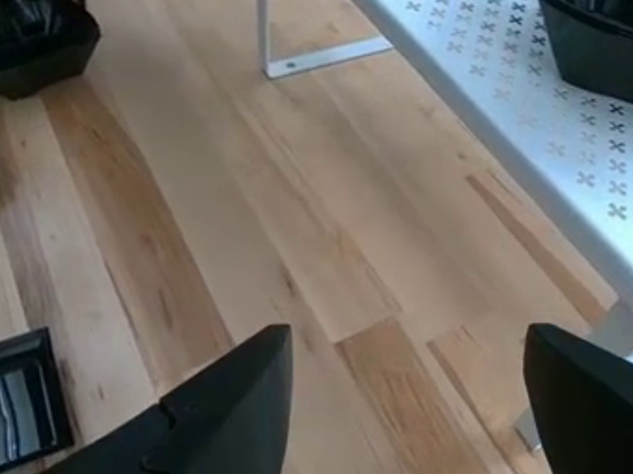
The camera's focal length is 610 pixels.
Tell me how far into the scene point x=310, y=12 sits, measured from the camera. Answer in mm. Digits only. 497
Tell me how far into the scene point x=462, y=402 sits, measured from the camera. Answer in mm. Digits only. 298
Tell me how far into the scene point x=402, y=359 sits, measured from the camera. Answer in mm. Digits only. 311
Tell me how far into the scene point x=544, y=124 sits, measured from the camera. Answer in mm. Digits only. 221
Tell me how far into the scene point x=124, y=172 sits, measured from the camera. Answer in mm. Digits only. 379
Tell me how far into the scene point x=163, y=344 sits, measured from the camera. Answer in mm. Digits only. 310
